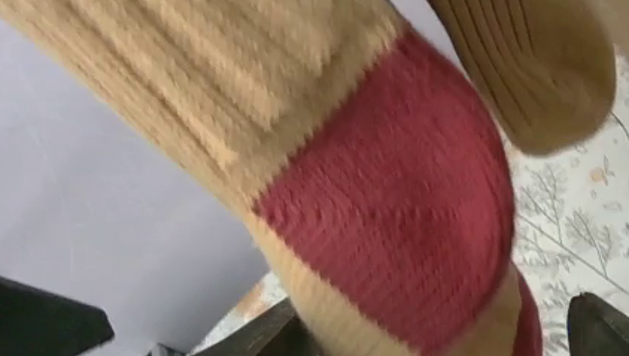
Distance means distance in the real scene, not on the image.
Operator: Please compute the straight-line distance between the spot at pixel (146, 307) and the spot at pixel (66, 225).
Robot: Roughly 10.9 cm.
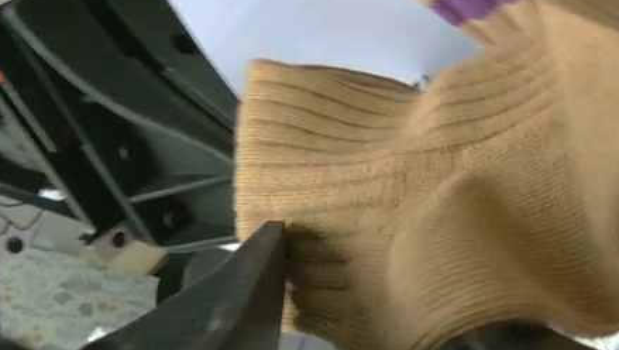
Operator: Please compute the straight-line distance between the spot at pixel (193, 206) and the spot at pixel (584, 34).
Robot: Roughly 15.3 cm.
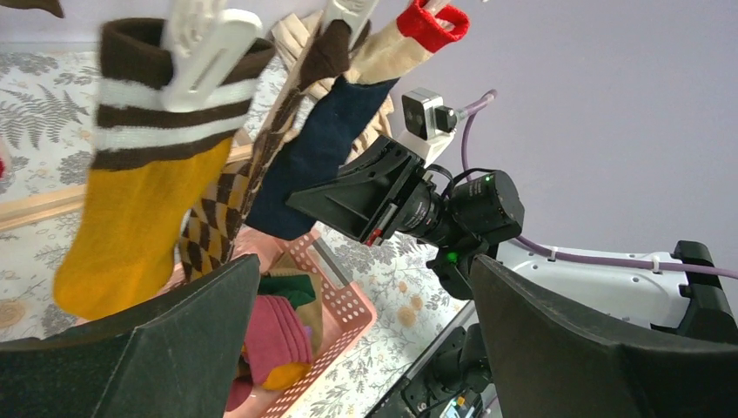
Operator: Please compute the straight-line distance between the spot at pixel (604, 297) and the spot at pixel (520, 41).
Robot: Roughly 50.6 cm.
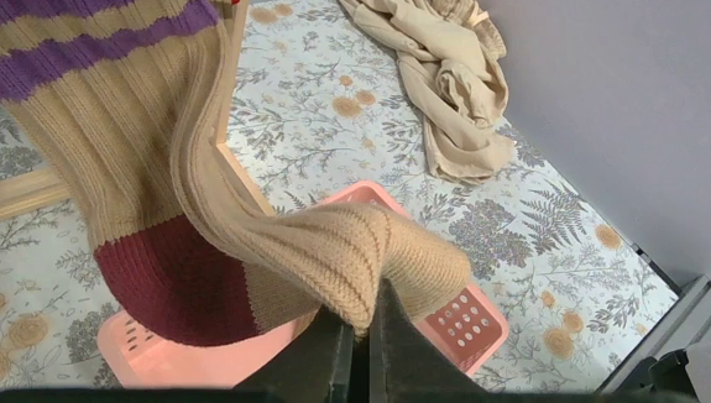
Operator: Please compute the straight-line distance between the spot at pixel (82, 265) and the spot at pixel (634, 208).
Robot: Roughly 74.7 cm.
